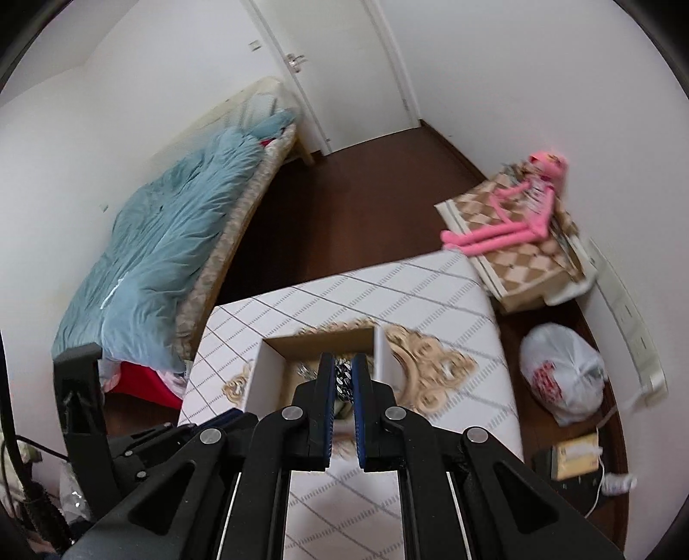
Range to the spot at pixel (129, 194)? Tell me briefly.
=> The distance from the camera to the spot at pixel (129, 194) is 214.8 cm.
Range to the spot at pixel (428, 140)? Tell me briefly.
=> The distance from the camera to the spot at pixel (428, 140) is 176.8 cm.
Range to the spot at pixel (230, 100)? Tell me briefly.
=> The distance from the camera to the spot at pixel (230, 100) is 165.3 cm.
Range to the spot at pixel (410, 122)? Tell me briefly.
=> The distance from the camera to the spot at pixel (410, 122) is 197.6 cm.
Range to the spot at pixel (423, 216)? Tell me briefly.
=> The distance from the camera to the spot at pixel (423, 216) is 122.4 cm.
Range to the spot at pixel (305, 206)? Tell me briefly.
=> The distance from the camera to the spot at pixel (305, 206) is 170.9 cm.
